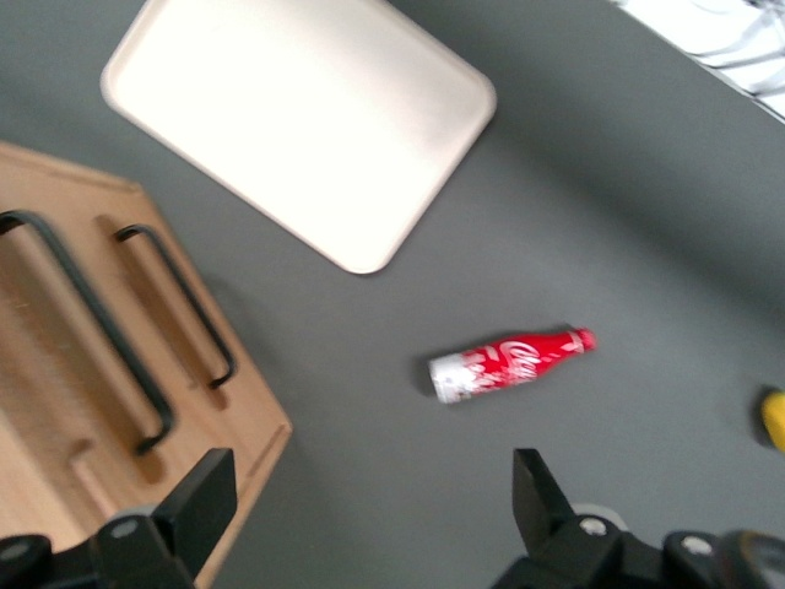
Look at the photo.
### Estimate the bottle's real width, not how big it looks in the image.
54 millimeters

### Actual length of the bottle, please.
196 millimeters

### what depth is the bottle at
532 millimeters

